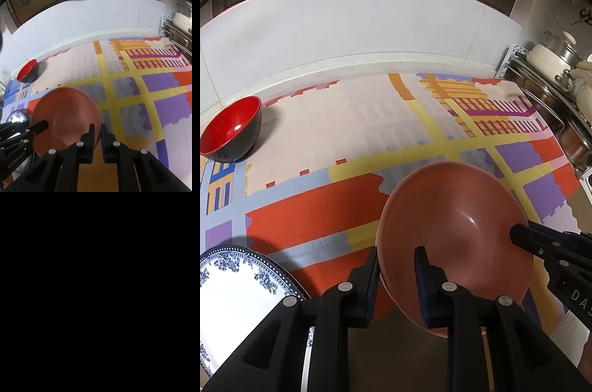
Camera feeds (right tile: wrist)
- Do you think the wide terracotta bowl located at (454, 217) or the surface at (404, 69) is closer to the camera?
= wide terracotta bowl located at (454, 217)
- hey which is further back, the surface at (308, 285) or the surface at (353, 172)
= surface at (353, 172)
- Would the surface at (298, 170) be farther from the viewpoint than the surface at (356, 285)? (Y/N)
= Y.
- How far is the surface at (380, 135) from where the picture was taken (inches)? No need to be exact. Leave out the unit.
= 10
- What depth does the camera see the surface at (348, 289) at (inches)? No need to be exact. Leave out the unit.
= 3
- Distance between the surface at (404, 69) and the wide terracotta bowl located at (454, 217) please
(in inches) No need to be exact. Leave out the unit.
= 13
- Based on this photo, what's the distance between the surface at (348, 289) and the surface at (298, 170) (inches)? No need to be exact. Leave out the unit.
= 7
